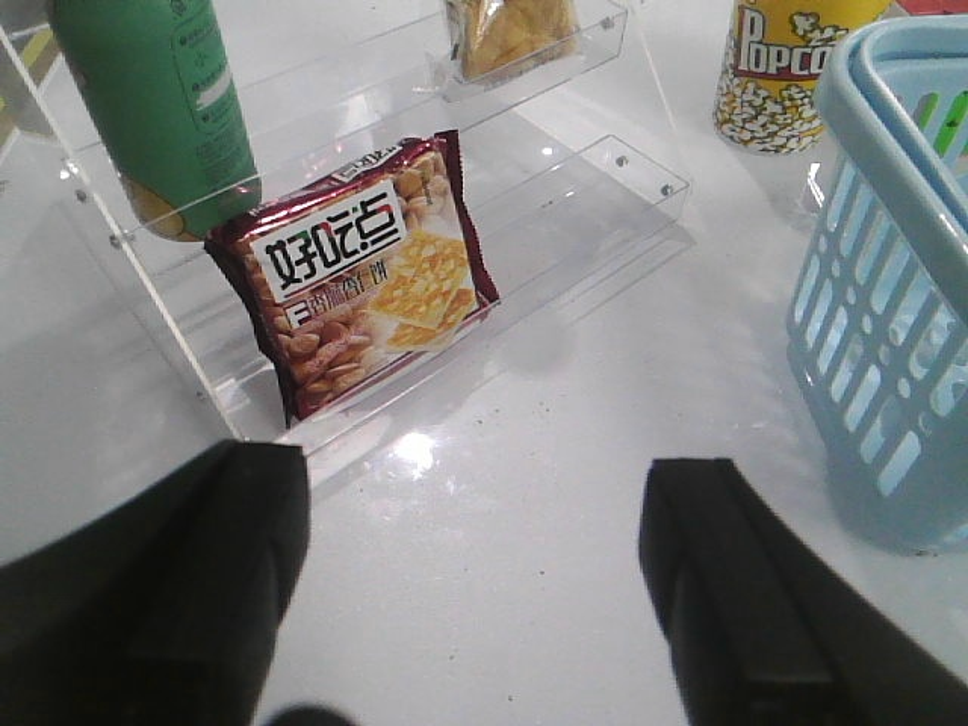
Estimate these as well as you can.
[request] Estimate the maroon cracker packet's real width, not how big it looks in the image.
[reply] I'd put it at 135 mm.
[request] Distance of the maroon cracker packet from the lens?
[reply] It's 384 mm away.
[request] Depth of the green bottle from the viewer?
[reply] Approximately 309 mm.
